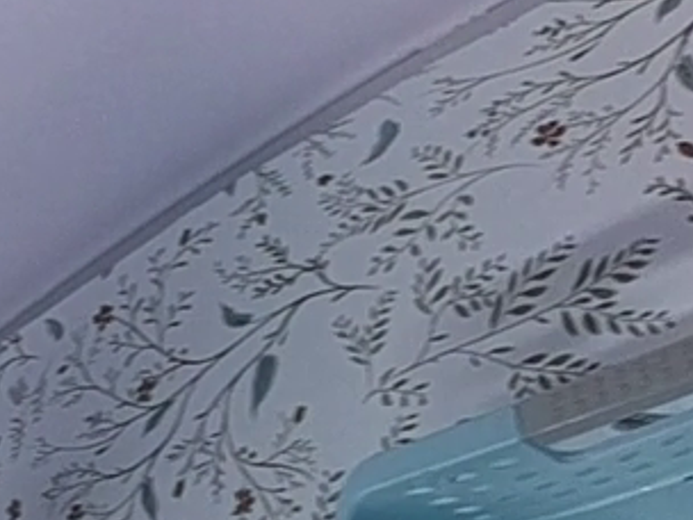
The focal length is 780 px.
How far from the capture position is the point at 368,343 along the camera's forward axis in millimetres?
351

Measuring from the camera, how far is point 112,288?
488mm

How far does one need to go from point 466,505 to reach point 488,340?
88mm

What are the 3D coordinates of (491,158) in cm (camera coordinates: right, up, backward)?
(6.6, 4.7, -35.1)

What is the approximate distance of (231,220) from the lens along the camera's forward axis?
0.441 metres

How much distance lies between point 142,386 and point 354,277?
15.0 centimetres

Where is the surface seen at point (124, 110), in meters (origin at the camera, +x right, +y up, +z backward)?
(-0.128, 0.087, -0.433)

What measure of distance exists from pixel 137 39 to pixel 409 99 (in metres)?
0.147

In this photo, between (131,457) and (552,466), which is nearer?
(552,466)

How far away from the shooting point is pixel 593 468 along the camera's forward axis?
228 millimetres

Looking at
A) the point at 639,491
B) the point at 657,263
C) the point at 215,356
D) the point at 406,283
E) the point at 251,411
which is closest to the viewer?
the point at 639,491

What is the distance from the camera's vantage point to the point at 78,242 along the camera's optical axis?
20.62 inches

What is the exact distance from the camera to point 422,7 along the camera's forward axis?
401 millimetres

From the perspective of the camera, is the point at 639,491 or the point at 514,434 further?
the point at 639,491

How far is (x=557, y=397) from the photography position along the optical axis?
0.665ft

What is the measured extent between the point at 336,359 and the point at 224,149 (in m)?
0.174

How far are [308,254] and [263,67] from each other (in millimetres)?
112

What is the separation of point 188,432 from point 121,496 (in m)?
0.061

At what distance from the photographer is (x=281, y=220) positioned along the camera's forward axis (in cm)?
41.6

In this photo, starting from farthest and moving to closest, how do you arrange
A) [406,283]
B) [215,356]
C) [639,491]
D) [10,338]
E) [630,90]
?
[10,338] > [215,356] > [406,283] > [630,90] > [639,491]

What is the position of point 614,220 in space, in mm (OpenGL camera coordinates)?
(108, 17, -302)

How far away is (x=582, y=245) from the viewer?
306 millimetres

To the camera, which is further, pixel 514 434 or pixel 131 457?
pixel 131 457
